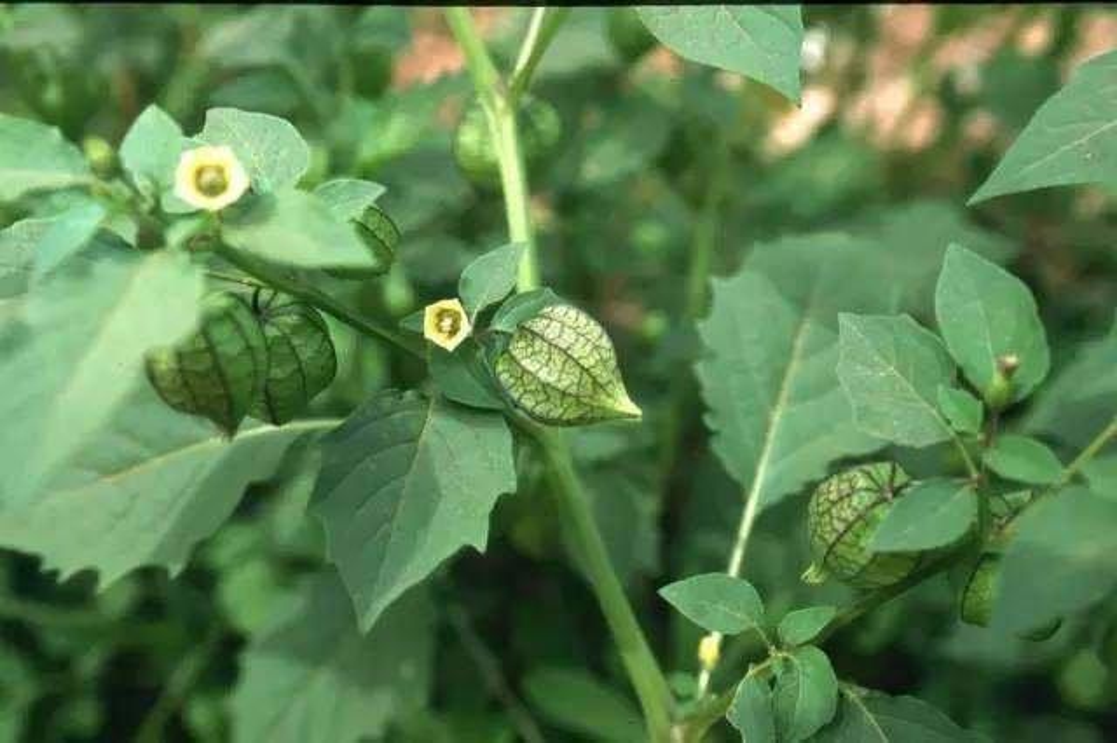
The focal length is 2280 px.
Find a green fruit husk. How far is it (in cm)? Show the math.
Pixel: (213, 363)
Opposite edges: (185, 412), (248, 304)
Apparent size = sqrt((248 - 185)**2 + (412 - 304)**2) = 125 px
Actual size ~ 2.1 cm
Distance = focal length * actual size / apparent size = 2280 * 2.1 / 125 = 38.3 cm
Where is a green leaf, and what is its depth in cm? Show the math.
Pixel: (782, 365)
Opposite edges: (765, 504), (796, 239)
Apparent size = sqrt((796 - 765)**2 + (504 - 239)**2) = 267 px
Actual size ~ 6.1 cm
Distance = focal length * actual size / apparent size = 2280 * 6.1 / 267 = 52.1 cm
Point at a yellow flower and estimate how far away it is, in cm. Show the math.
Pixel: (210, 178)
Opposite edges: (175, 177), (246, 180)
Apparent size = sqrt((246 - 175)**2 + (180 - 177)**2) = 71 px
Actual size ~ 1.2 cm
Distance = focal length * actual size / apparent size = 2280 * 1.2 / 71 = 38.5 cm
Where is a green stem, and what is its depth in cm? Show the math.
Pixel: (552, 442)
Opposite edges: (458, 7), (651, 740)
Apparent size = sqrt((651 - 458)**2 + (740 - 7)**2) = 758 px
Actual size ~ 14.9 cm
Distance = focal length * actual size / apparent size = 2280 * 14.9 / 758 = 44.8 cm
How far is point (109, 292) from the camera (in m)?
0.347
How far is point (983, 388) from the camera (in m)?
0.402
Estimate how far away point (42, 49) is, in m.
0.627
